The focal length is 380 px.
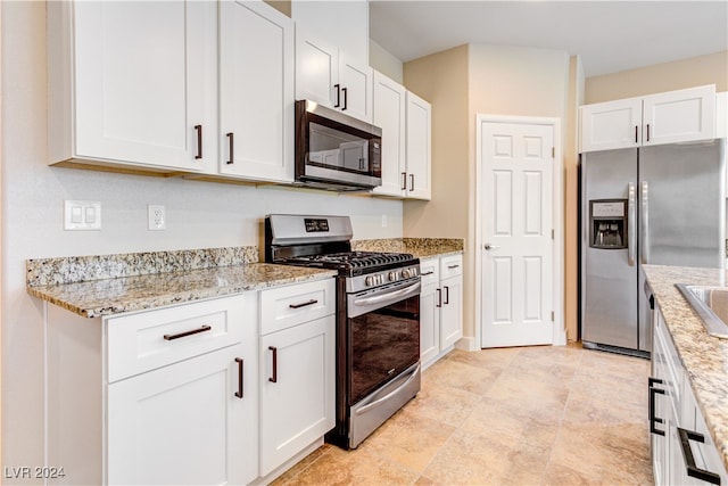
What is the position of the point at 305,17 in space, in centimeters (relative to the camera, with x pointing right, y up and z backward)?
(-32, 123, -209)

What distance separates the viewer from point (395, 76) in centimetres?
355

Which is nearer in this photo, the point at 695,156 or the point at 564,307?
the point at 695,156

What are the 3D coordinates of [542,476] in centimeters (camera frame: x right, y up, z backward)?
(77, -101, -166)

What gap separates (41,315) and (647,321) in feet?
12.5

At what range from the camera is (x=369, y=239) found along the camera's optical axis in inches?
123

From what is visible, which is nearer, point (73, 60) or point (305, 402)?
point (73, 60)

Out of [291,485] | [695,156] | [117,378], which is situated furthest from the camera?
[695,156]

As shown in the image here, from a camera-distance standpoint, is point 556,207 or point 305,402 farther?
point 556,207

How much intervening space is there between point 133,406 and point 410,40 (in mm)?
3206

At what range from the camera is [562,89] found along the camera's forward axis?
11.1 ft

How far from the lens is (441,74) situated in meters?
3.42

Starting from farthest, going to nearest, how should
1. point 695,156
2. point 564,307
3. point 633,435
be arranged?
point 564,307
point 695,156
point 633,435

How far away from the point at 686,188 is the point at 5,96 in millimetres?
3995

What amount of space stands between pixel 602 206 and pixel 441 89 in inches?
66.7

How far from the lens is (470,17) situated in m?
2.88

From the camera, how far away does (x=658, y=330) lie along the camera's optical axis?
142cm

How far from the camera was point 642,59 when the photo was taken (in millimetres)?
3619

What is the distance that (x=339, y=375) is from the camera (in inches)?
71.5

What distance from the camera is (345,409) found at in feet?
5.96

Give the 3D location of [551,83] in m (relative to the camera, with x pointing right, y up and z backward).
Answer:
(1.66, 1.41, -3.38)

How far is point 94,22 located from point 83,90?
0.23m

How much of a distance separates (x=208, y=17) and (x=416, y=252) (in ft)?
7.37
